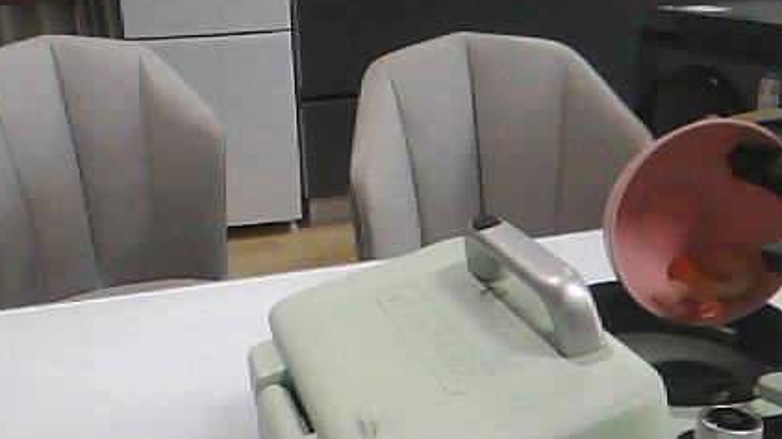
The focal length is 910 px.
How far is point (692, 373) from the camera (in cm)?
58.7
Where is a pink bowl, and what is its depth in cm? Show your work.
Position in the image: (675, 204)
Edge pixels: (682, 127), (719, 322)
Size in pixels = sqrt((719 - 682)^2 + (322 - 127)^2) = 198 px
True size: about 12.9 cm
Distance from the camera = focal length * true size / size in pixels = 910 * 12.9 / 198 = 59.3 cm
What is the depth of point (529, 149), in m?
1.448
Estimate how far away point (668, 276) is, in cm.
62.7
